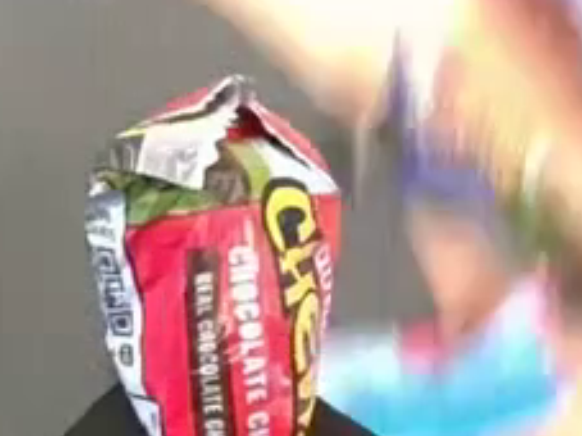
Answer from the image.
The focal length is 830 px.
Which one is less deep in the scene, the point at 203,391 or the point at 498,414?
The point at 203,391 is closest.
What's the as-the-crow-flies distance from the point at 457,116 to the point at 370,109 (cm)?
Around 3.1 cm.
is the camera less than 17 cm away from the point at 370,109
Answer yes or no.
No
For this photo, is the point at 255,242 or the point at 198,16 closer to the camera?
It looks like the point at 255,242 is nearer.
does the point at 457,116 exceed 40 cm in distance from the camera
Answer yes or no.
No
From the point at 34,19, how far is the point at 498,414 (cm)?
The distance is about 18.5 cm.
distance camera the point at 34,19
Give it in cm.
I'd estimate 22.2 cm.
